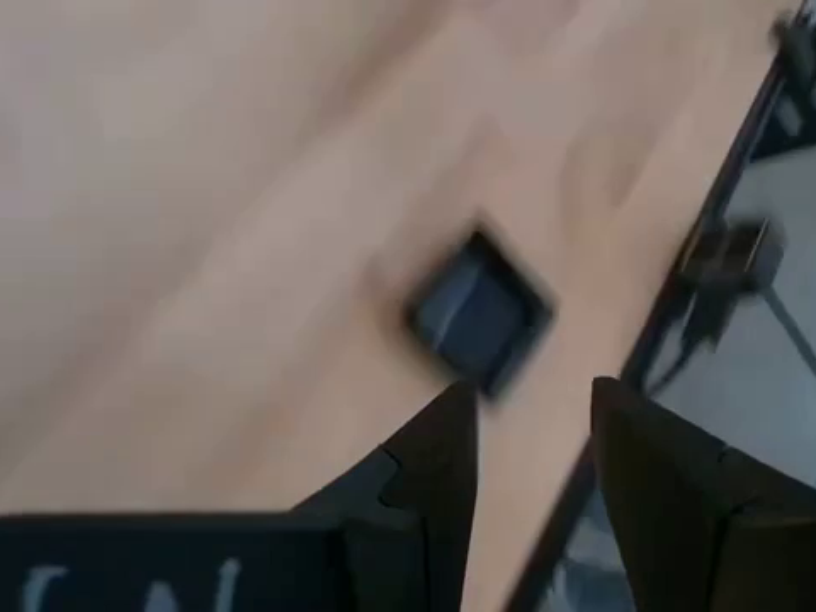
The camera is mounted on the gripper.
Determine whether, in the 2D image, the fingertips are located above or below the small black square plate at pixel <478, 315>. below
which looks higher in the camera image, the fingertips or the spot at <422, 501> the fingertips
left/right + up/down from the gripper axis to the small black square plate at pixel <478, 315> left: 1.5 centimetres and down: 3.3 centimetres
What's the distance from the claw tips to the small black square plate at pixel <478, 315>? 14.6 centimetres
